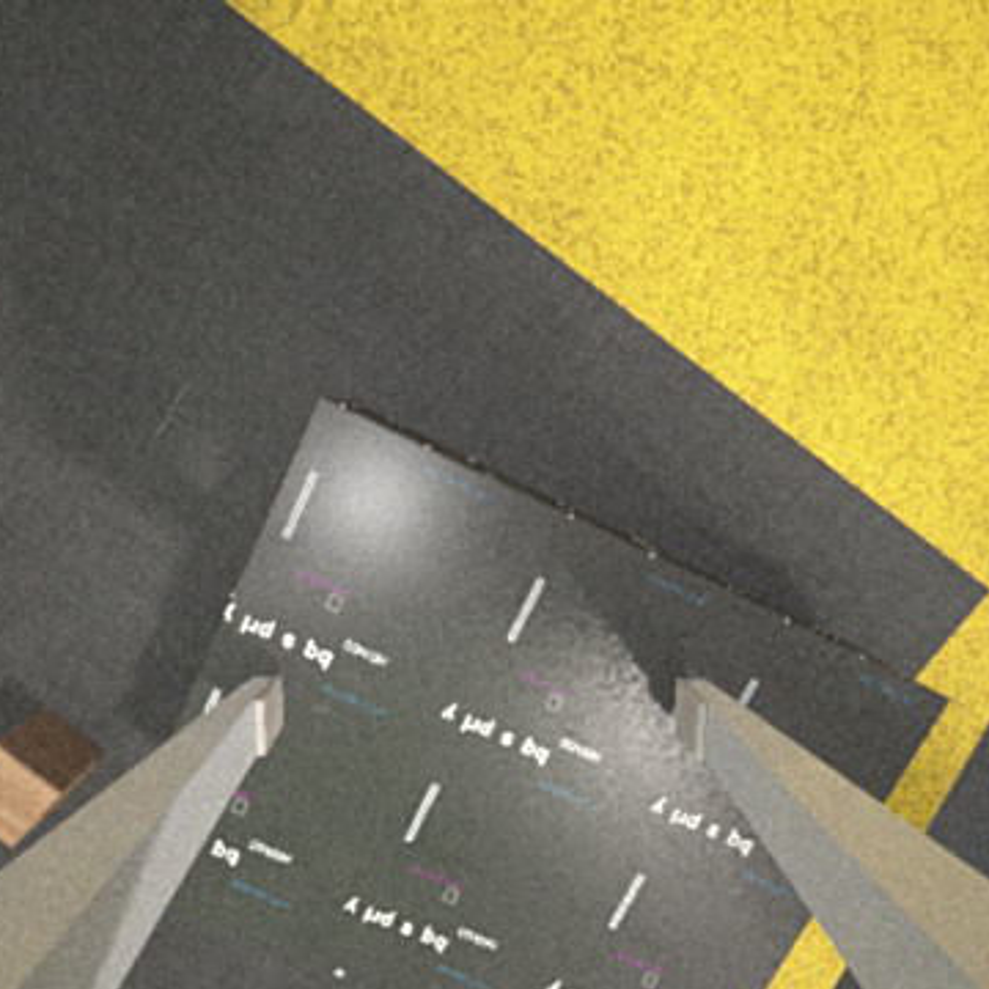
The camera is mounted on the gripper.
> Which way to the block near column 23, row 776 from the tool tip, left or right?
Left
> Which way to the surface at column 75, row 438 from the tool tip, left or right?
Left
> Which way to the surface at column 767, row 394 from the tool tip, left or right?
Right
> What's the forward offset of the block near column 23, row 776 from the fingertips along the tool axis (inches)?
1.2 in
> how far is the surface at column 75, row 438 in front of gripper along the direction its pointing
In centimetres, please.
5.6 cm
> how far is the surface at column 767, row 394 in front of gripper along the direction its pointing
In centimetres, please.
5.8 cm
